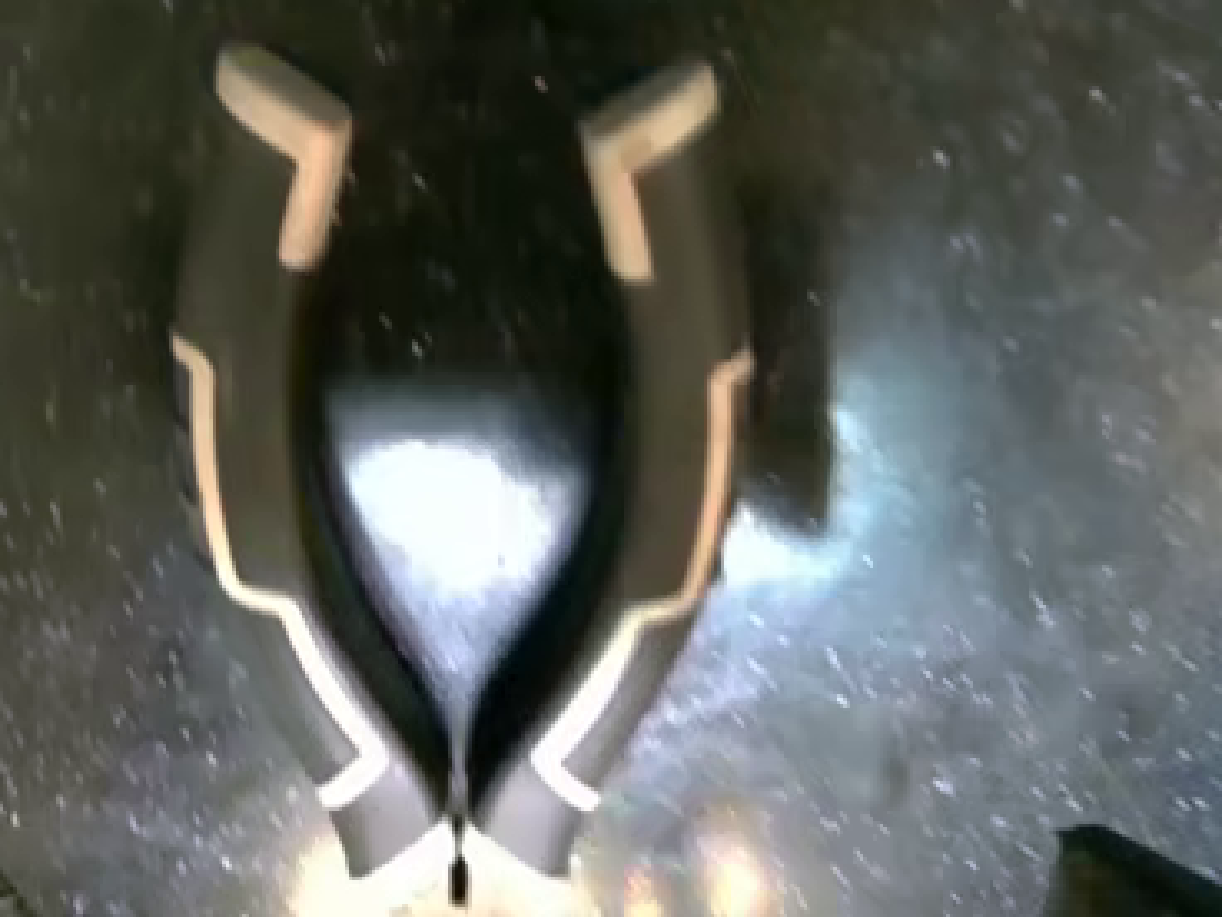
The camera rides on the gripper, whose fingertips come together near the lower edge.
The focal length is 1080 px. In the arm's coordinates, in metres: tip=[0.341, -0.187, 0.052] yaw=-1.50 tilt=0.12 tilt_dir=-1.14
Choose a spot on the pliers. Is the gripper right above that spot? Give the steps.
Pliers: pixel (456, 818)
Spot straight below the gripper: (483, 691)
Gap right in the picture ≈ -0.004 m
Gap up in the picture ≈ -0.019 m
Picture right, in the arm's axes = (cos(yaw), sin(yaw)) = (cos(-1.50), sin(-1.50)) = (0.071, -0.997)
Picture up, in the arm's axes = (-sin(yaw), cos(yaw)) = (0.997, 0.071)
Move = gap right * picture right + gap up * picture up = -0.004 * (0.071, -0.997) + (-0.019) * (0.997, 0.071) = (-0.019, 0.003) m
Goal = tip + move = (0.341, -0.187) + (-0.019, 0.003) = (0.322, -0.184) m
Distance to move = sqrt((-0.019)^2 + 0.003^2) = 0.019 m
Lined up (within 0.02 m)? 0.019 < 0.02, so yes
